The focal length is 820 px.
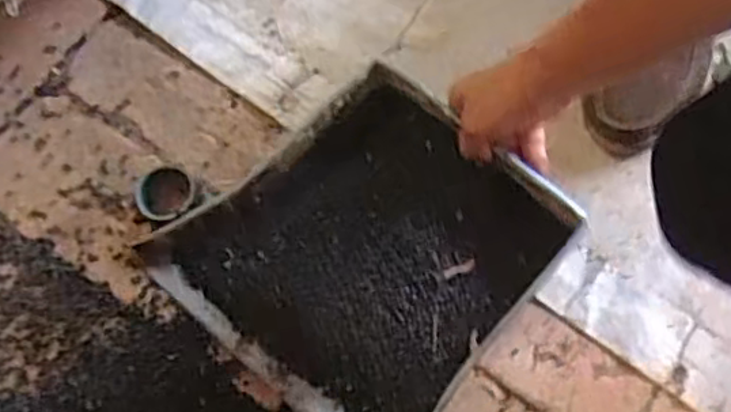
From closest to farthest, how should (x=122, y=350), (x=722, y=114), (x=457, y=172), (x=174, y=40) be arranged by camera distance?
1. (x=722, y=114)
2. (x=457, y=172)
3. (x=122, y=350)
4. (x=174, y=40)

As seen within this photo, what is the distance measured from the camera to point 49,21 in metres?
0.78

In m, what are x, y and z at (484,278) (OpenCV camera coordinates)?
(0.087, 0.052, 0.594)

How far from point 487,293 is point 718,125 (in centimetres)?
21.5

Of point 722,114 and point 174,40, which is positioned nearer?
point 722,114

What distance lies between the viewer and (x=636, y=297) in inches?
24.72

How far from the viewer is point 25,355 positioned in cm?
69.5

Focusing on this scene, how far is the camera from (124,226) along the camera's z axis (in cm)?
71.5

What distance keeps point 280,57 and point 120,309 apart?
247 mm

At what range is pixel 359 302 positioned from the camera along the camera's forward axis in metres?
0.60

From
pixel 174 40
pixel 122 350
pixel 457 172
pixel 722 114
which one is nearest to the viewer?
pixel 722 114

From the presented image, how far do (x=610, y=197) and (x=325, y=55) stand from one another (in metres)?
0.28

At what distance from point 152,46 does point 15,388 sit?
0.985ft

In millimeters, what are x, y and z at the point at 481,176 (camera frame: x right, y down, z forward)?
(88, -23, 615)

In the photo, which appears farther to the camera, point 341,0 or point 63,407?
point 341,0

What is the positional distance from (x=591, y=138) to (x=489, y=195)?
11.5 centimetres

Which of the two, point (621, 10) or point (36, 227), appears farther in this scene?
point (36, 227)

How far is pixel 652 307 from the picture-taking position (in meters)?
0.62

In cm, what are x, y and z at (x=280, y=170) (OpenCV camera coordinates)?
(-6.0, -2.6, 62.8)

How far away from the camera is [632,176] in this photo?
0.66 m

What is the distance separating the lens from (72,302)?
0.70m

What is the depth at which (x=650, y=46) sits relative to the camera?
462 mm

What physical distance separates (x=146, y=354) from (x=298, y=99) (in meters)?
0.24
